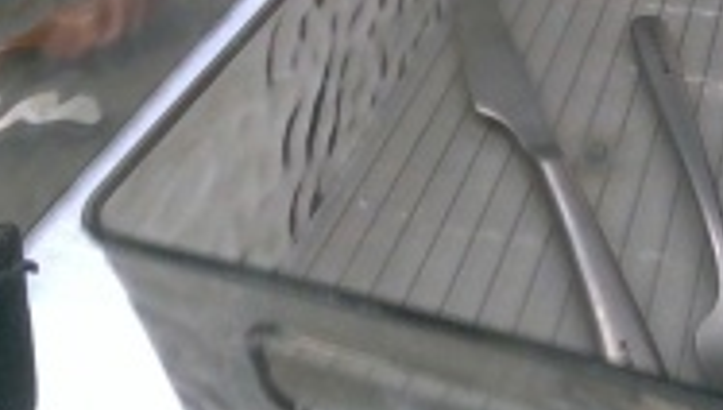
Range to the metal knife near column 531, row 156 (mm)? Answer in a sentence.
Seen from the camera, the metal knife near column 531, row 156 lies at a depth of 265 mm.
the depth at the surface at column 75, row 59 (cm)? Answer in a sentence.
The surface at column 75, row 59 appears at a camera distance of 26.8 cm.
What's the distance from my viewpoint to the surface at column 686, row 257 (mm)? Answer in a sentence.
The z-distance from the camera to the surface at column 686, row 257 is 231 mm.
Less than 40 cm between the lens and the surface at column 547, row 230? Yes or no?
Yes.
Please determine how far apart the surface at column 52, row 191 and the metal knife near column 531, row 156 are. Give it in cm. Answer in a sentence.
Measured point to point, the surface at column 52, row 191 and the metal knife near column 531, row 156 are 15.4 cm apart.
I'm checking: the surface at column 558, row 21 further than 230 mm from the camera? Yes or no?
Yes.
